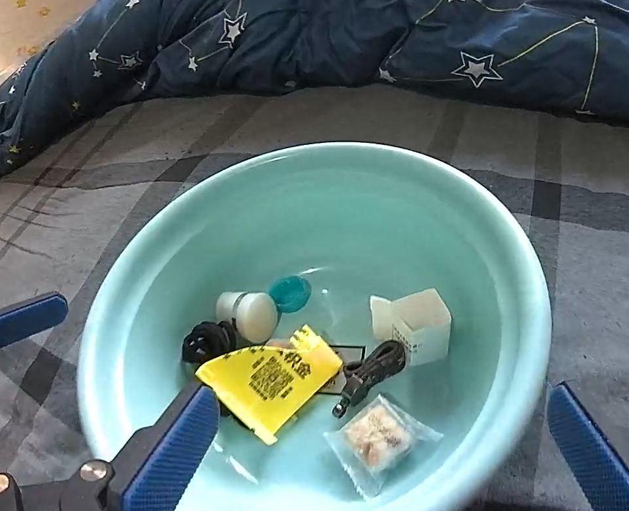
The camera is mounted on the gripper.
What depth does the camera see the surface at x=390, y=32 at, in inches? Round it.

About 17in.

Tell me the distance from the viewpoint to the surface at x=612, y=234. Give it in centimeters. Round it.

About 28cm.

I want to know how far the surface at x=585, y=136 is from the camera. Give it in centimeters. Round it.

About 37cm.

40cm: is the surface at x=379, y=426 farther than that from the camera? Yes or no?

No.

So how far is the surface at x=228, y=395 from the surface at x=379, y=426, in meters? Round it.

About 0.09m.

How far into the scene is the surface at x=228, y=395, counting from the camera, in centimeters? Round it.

About 23cm.

